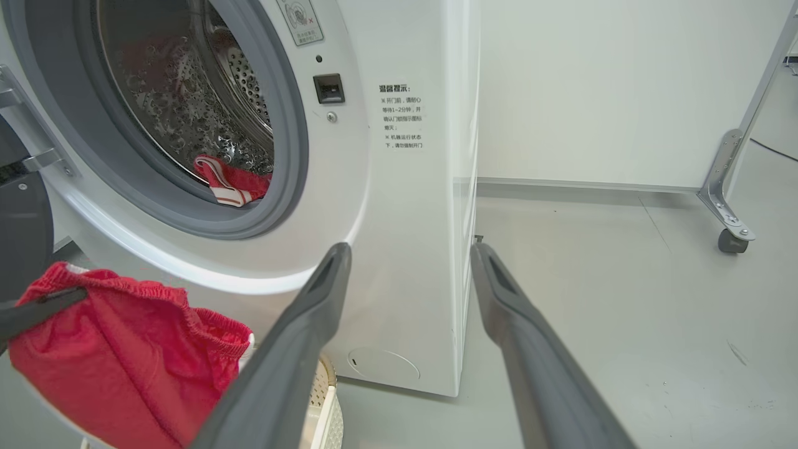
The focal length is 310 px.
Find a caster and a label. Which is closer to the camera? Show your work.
Caster: at (730, 244), depth ≈ 64.6 cm
Label: at (400, 95), depth ≈ 21.2 cm
Compare the depths: 21.2 < 64.6
Answer: label
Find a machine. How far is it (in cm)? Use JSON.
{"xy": [317, 91], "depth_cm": 23.9}
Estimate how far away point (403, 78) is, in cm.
20.4
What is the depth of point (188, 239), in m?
0.400
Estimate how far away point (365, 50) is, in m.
0.200
